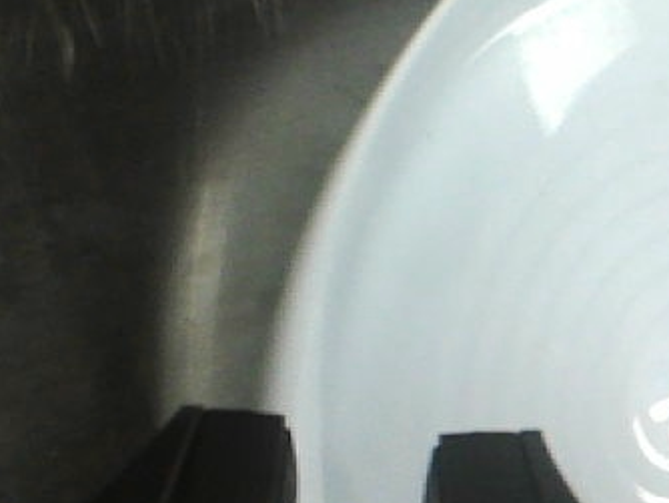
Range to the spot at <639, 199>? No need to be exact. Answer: approx. 198 millimeters
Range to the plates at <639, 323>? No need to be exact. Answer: approx. 198 millimeters
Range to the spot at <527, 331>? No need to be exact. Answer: approx. 189 millimeters
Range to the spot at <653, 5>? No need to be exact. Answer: approx. 200 millimeters
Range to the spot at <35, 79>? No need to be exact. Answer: approx. 159 millimeters
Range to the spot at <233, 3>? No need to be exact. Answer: approx. 170 millimeters
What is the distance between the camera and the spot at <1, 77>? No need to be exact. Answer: approx. 157 millimeters
